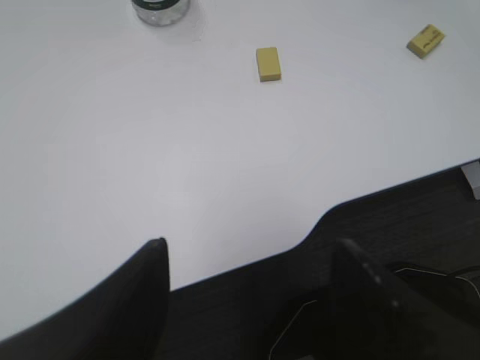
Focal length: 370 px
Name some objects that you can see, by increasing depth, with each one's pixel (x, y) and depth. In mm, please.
- yellow rectangular block: [268, 61], 372 mm
- yellow rectangular block: [430, 37], 380 mm

